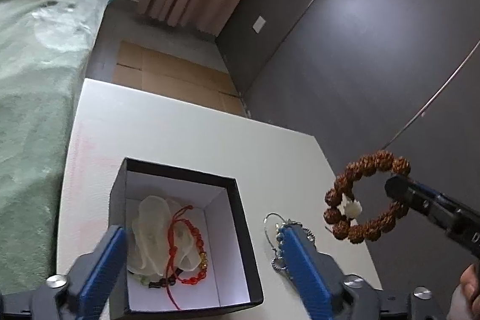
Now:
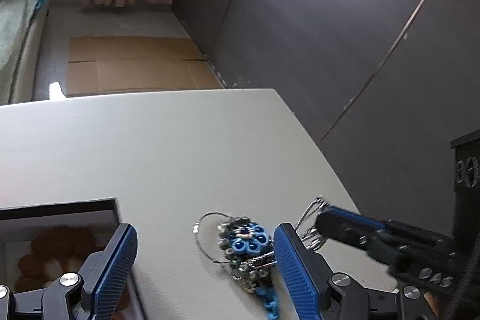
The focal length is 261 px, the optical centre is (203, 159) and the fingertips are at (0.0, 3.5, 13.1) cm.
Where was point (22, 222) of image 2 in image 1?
[152, 179]
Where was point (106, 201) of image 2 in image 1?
[228, 179]
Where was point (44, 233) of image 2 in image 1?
[154, 197]
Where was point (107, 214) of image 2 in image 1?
[218, 191]
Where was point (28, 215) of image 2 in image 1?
[161, 174]
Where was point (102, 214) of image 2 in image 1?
[214, 191]
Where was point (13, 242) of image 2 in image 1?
[128, 196]
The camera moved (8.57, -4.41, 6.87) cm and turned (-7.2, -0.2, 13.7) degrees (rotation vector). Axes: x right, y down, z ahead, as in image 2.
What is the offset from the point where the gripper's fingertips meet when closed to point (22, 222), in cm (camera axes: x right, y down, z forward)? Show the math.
Match in image 1: (152, 179)
Lens distortion: too large to triangulate
Estimated depth ≈ 14.4 cm
Right of the camera ≈ -12.4 cm
Down from the camera ≈ 4.3 cm
From the fingertips = (right, down, depth) − fingertips = (-12.4, 4.3, 14.4) − (0.0, 3.5, 13.1) = (-12.4, 0.8, 1.3) cm
Would closing now pinch that exact spot? no
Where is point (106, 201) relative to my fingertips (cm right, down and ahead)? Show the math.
Match in image 1: (228, 179)
Lens distortion: small
Corrected for the turn = (228, 179) rotated by (7.2, 0.2, -13.7) degrees = (229, 140)
Disparity in x = 229 − 106 = 123 px
Pixels from centre = 229 − 203 = 26 px
Depth = (focal length × move right − pixels from centre × move ahead) ÷ disparity = (261 × 8.57 − 26 × 6.87) ÷ 123 = (2236.77 − 178.62) ÷ 123 = 2058.15 ÷ 123 = 16.7 cm
Right of the camera ≈ -6.6 cm
Down from the camera ≈ 2.9 cm
From the fingertips = (right, down, depth) − fingertips = (-6.6, 2.9, 16.7) − (0.0, 3.5, 13.1) = (-6.6, -0.6, 3.6) cm
Would closing now pinch that exact spot? no
